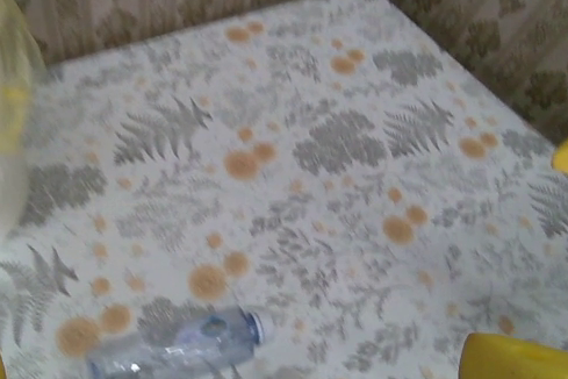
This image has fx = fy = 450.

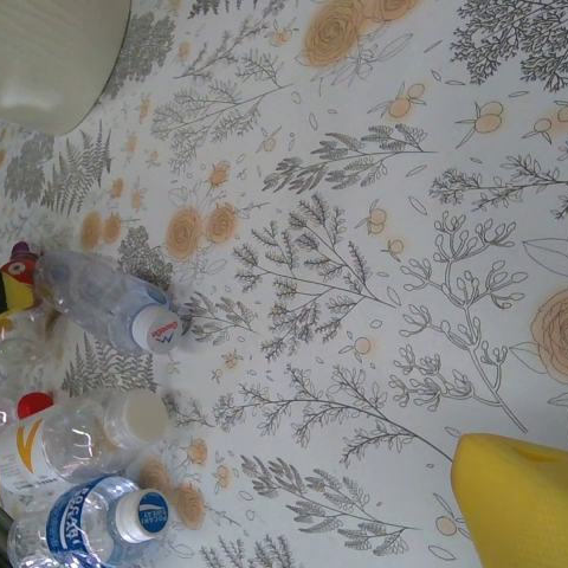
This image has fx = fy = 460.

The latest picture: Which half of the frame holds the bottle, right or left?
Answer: Left
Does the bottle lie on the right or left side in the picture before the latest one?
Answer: Left
